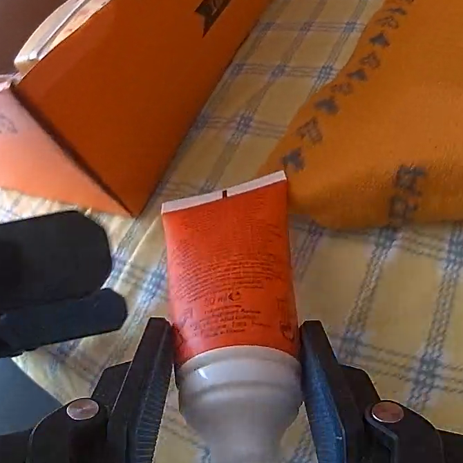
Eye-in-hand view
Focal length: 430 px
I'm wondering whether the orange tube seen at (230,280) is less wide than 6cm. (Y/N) Y.
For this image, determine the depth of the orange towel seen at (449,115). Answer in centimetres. 13.5cm or so.
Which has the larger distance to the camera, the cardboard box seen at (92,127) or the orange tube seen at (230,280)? The farther one is the cardboard box.
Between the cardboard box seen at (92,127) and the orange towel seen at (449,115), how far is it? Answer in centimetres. Just about 14.6cm.
